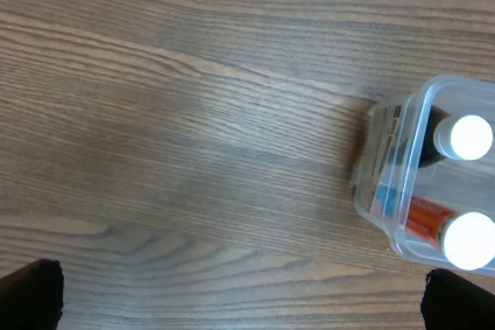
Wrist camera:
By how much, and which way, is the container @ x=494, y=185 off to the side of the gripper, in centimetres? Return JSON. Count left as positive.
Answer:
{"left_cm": -25.2}
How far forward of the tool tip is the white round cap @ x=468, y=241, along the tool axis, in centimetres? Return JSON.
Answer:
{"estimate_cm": 10.3}
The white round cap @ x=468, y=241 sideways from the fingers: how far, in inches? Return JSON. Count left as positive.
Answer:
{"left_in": -5.3}
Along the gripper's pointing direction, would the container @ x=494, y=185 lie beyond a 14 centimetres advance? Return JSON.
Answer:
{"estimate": true}
